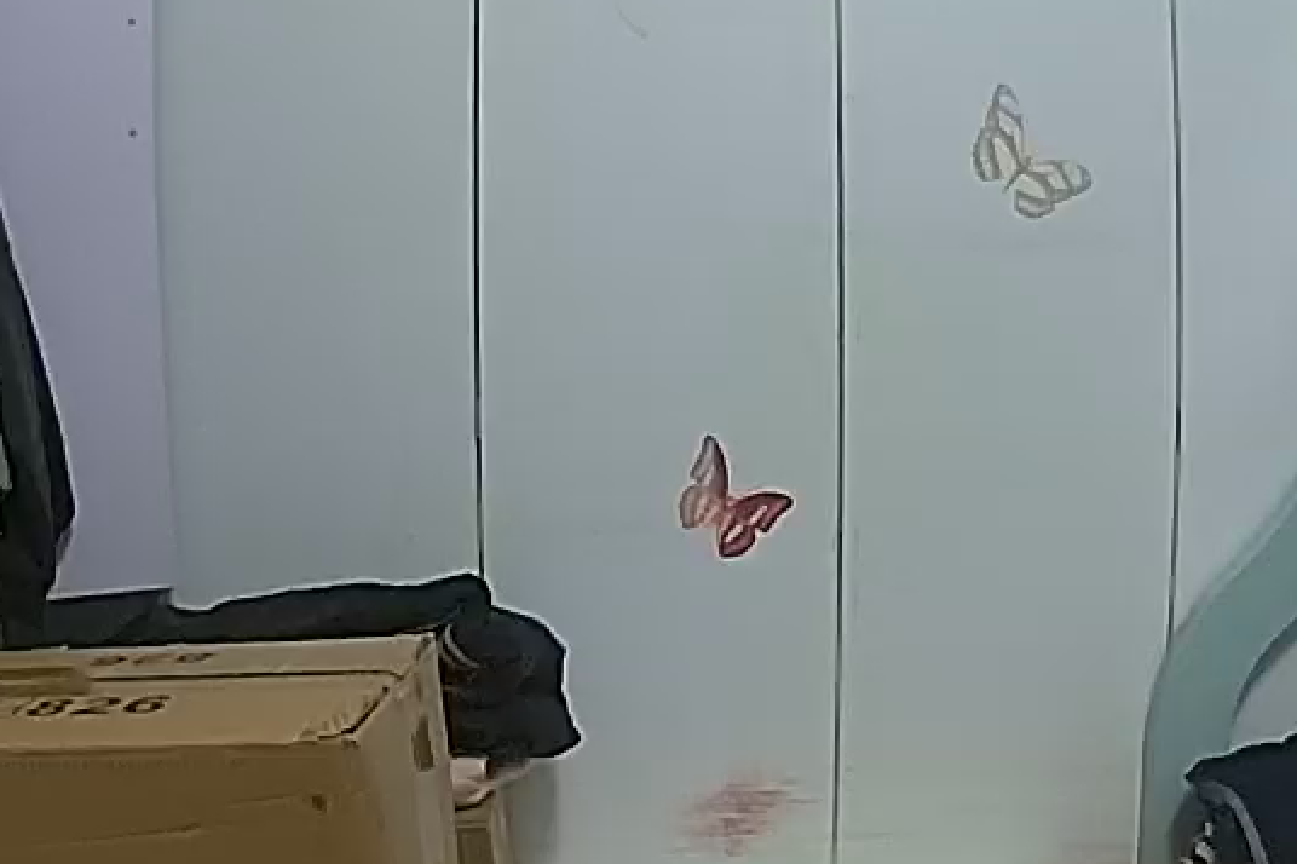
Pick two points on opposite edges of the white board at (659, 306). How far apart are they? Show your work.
Physical size ≈ 39.4 cm
Opposite edges: (480, 308), (838, 305)
Size in the image = √((838 − 480)² + (308 − 305)²) = 358 px
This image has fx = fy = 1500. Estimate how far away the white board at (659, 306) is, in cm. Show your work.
Depth = focal length × physical size / size in the image = 1500 × 39.4 / 358 = 165.1 cm
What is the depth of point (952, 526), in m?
1.677
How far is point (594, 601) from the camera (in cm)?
167.3
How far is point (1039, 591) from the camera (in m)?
1.696
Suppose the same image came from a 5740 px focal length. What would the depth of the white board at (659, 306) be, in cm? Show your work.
Depth = focal length × physical size / size in the image = 5740 × 39.4 / 358 = 631.7 cm
